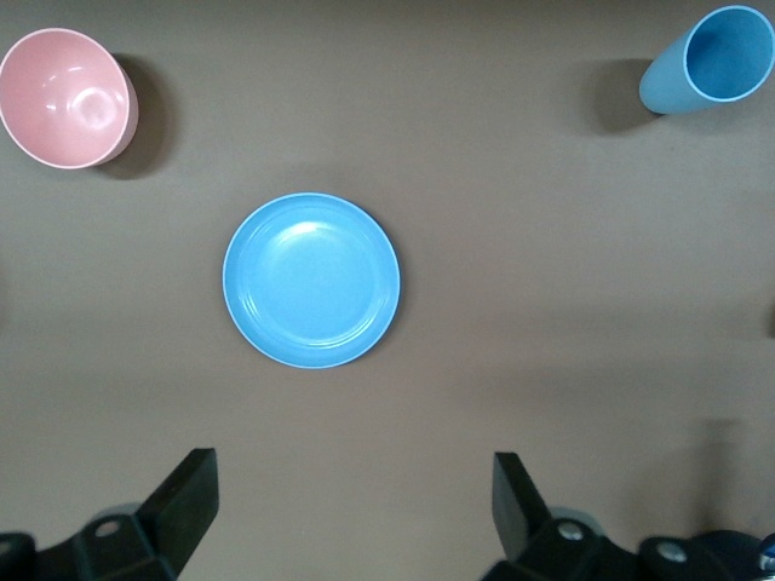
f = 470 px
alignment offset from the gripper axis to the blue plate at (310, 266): Left by 8 cm and up by 5 cm.
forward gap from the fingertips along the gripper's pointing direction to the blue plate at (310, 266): 38 cm.
